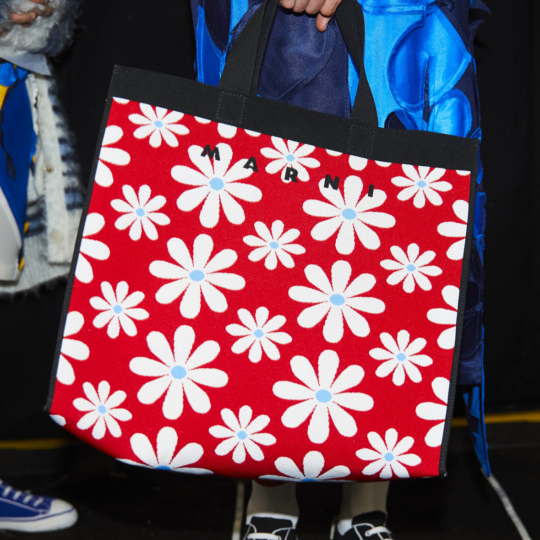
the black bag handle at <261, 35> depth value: 0.986 m
